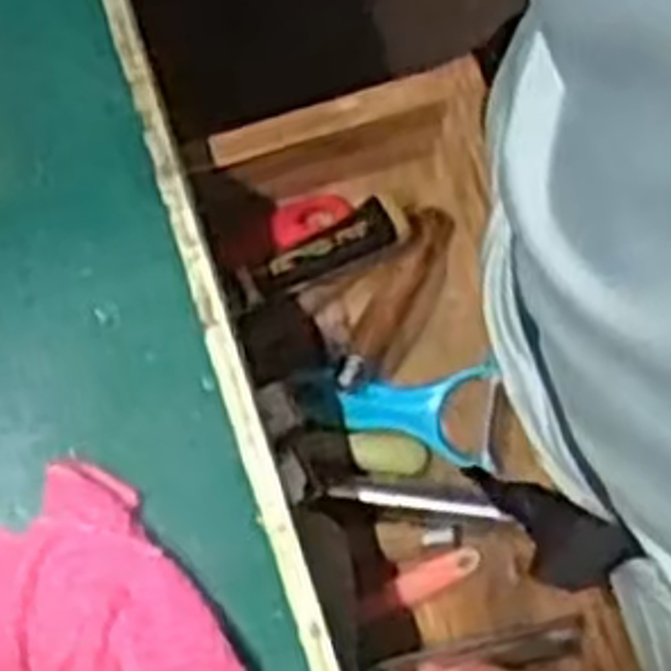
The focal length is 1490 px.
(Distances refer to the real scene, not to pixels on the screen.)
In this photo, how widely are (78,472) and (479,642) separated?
10.65 inches

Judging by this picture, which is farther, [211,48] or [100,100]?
[211,48]

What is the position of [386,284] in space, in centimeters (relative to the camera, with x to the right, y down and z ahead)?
(2.8, -2.8, 83.3)

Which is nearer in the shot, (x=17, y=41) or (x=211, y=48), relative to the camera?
(x=17, y=41)

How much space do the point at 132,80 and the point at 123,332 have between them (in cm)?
12.3

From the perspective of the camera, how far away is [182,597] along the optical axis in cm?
62.6

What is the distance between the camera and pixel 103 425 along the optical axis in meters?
0.658

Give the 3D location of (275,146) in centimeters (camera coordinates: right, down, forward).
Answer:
(-3.1, -9.8, 76.8)

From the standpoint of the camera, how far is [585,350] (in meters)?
0.439

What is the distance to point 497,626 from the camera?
81.4 cm

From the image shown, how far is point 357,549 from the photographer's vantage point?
2.639 feet

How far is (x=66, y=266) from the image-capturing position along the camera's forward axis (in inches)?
27.04

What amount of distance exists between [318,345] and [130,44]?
205 millimetres

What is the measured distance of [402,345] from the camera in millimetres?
832

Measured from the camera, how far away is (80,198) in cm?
70.5

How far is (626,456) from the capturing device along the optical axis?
1.444 feet

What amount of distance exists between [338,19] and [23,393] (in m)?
0.994

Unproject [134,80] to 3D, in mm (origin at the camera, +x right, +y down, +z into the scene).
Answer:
(-96, -121, 702)

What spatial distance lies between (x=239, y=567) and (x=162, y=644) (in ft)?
0.190

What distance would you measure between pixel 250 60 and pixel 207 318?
2.965 feet
